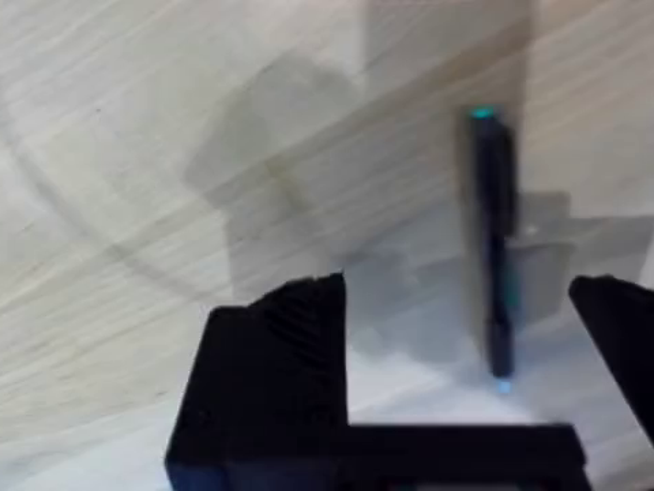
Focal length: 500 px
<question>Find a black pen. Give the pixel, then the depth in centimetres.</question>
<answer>491,232, 20 cm</answer>
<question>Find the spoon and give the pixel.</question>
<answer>not in frame</answer>
